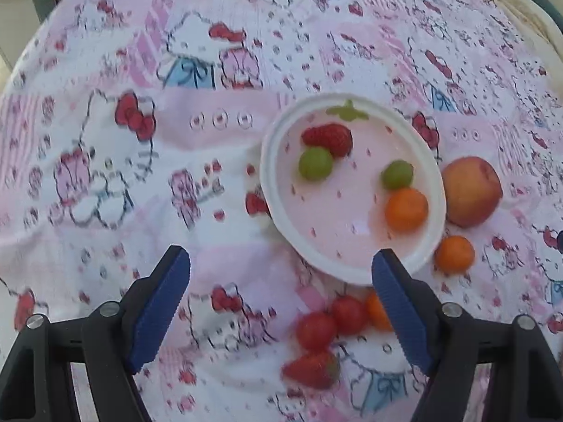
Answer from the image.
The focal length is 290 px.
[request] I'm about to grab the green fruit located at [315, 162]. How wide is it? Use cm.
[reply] It measures about 3.1 cm.
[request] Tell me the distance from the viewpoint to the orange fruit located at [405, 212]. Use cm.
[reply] Estimated at 24.6 cm.
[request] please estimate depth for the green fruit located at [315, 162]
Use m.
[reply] Roughly 0.255 m.
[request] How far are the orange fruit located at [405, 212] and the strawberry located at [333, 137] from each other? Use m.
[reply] 0.099 m or so.
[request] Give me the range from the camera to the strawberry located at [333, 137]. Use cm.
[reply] Somewhere near 26.6 cm.
